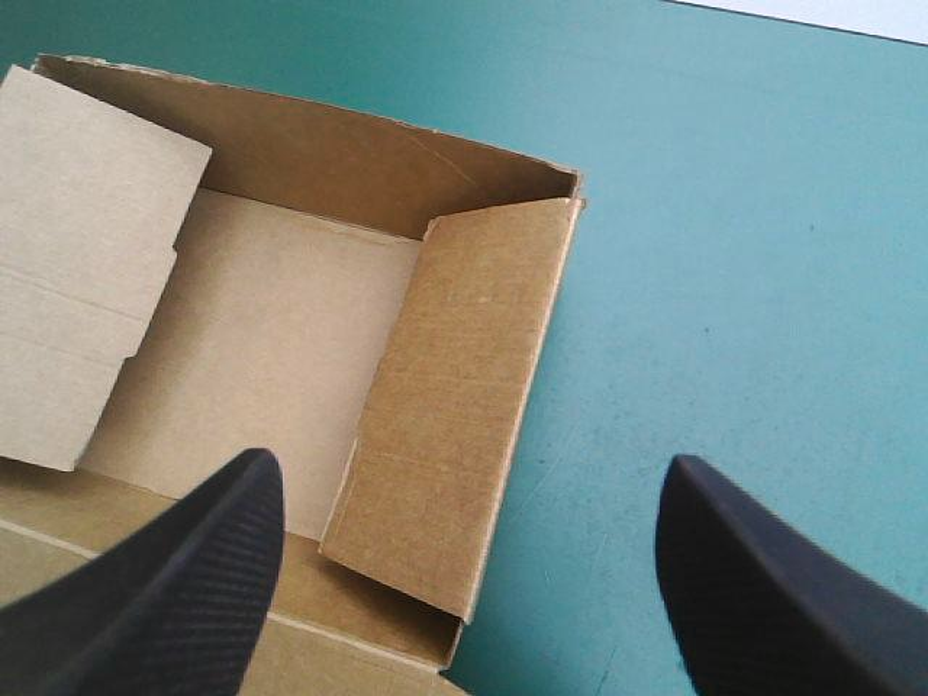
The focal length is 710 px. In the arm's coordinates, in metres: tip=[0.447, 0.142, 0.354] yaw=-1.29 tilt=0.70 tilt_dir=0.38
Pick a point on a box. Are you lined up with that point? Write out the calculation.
Box: at (353, 312)
Spot straight below the gripper: (504, 545)
Error right in the image ~ -0.086 m
Error up in the image ~ 0.127 m
Image right, in the arm's axes = (cos(yaw), sin(yaw)) = (cos(-1.29), sin(-1.29)) = (0.277, -0.961)
Image up, in the arm's axes = (-sin(yaw), cos(yaw)) = (0.961, 0.277)
Move = error right * image right + error up * image up = -0.086 * (0.277, -0.961) + 0.127 * (0.961, 0.277) = (0.098, 0.118) m
New position = tip + move = (0.447, 0.142) + (0.098, 0.118) = (0.545, 0.260) m
Distance to move = sqrt(0.098**2 + 0.118**2) = 0.153 m
Lined up (within 0.02 m)? 0.153 >= 0.02, so no
